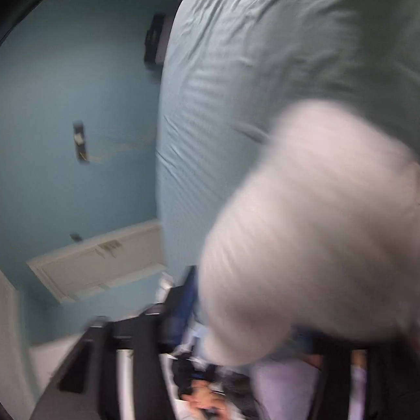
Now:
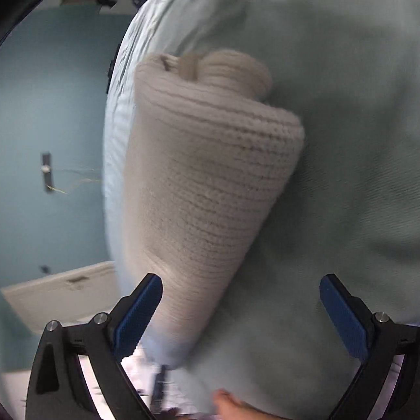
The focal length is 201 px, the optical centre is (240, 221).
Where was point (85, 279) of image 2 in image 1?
[119, 246]
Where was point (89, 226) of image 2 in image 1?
[125, 191]
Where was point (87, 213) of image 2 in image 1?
[123, 178]
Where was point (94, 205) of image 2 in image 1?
[131, 170]
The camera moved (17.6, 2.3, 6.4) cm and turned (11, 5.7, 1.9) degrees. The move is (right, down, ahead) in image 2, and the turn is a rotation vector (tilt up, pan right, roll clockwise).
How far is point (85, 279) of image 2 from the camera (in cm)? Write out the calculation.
In image 1: (119, 246)
Lens distortion: too large to triangulate
Depth by eye: about 171.7 cm
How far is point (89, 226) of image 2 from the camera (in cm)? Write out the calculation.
In image 1: (125, 191)
Lens distortion: too large to triangulate
Depth by eye: about 154.9 cm
